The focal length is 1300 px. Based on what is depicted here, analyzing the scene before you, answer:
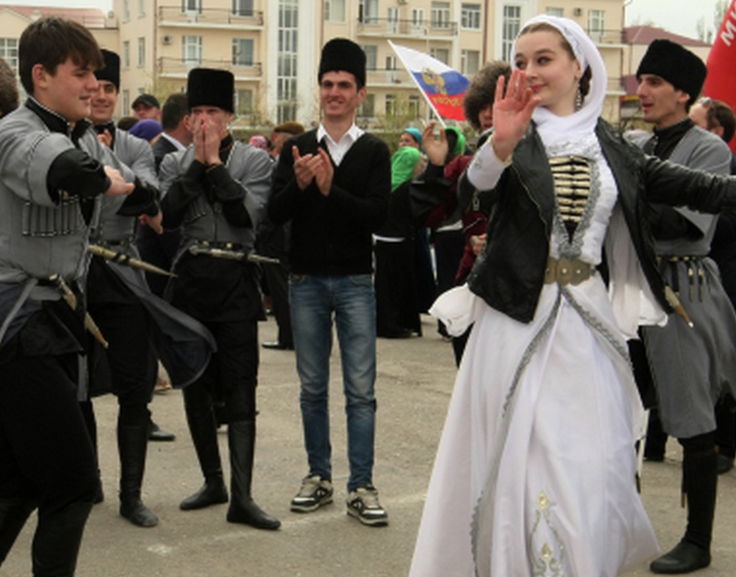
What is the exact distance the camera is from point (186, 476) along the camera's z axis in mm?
6926

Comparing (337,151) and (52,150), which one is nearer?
(52,150)

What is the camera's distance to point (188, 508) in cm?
627

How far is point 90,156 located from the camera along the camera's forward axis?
4150 mm

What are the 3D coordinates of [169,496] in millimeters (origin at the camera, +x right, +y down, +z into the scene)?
(-999, 1048, 6521)

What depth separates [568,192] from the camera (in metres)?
4.40

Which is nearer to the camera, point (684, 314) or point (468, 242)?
point (684, 314)

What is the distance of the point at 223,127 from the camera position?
6311 millimetres

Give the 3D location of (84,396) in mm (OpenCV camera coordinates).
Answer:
(-1017, 386, 4625)

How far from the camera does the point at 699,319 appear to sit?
577cm

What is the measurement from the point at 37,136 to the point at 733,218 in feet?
14.9

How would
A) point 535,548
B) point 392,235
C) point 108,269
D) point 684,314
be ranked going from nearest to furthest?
point 535,548, point 684,314, point 108,269, point 392,235

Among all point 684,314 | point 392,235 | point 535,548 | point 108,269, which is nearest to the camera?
point 535,548

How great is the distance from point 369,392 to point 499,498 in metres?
2.08

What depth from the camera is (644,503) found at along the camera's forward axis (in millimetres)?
6677

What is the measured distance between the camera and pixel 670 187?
4.61 meters

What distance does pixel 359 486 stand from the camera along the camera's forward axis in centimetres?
610

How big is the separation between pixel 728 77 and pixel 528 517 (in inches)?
538

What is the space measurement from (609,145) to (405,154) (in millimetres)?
7610

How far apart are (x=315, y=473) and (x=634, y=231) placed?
242 centimetres

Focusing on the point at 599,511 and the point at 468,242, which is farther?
the point at 468,242

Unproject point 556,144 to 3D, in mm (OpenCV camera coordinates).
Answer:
(635, -487, 4451)

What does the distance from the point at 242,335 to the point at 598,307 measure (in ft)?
7.54
